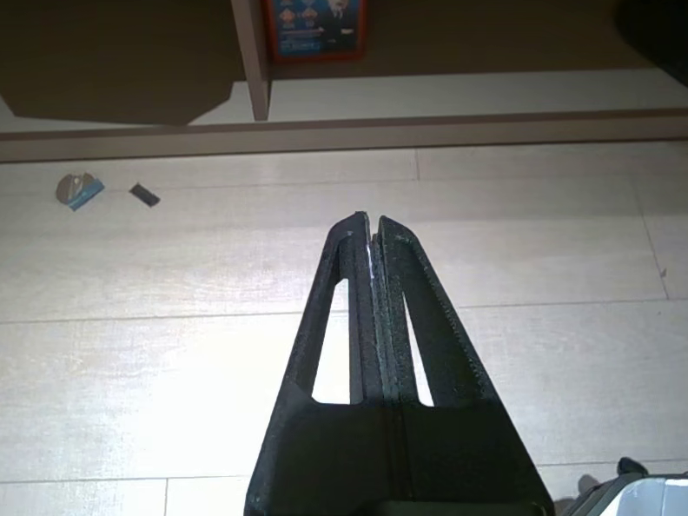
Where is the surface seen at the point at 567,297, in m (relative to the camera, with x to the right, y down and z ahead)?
(0.296, 0.053, 0.758)

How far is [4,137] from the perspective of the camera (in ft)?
2.53

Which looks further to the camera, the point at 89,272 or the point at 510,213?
the point at 510,213

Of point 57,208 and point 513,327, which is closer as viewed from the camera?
point 513,327

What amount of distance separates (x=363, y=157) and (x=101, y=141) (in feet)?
1.25

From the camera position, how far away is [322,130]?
2.631ft

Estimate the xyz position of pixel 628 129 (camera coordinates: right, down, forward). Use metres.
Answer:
(0.414, -0.187, 0.834)

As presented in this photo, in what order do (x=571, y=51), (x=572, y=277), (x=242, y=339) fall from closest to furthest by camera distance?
(x=242, y=339) → (x=572, y=277) → (x=571, y=51)

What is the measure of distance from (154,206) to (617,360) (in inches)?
25.91

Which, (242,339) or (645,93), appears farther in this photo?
(645,93)

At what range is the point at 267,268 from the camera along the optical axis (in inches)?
30.11

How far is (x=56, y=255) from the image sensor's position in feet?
2.52

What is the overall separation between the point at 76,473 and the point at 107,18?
2.143 feet

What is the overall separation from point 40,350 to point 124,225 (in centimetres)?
20.1

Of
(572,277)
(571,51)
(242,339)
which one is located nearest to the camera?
(242,339)

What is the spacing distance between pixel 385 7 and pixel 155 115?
385 millimetres

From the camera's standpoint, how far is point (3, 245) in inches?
30.39

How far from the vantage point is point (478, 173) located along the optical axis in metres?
0.84

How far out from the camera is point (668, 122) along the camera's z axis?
0.82 metres

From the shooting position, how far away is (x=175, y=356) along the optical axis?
70.9cm

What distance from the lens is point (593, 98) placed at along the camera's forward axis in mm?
800

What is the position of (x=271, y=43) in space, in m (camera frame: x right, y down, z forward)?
(-0.103, -0.301, 0.788)

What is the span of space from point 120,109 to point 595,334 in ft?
2.33
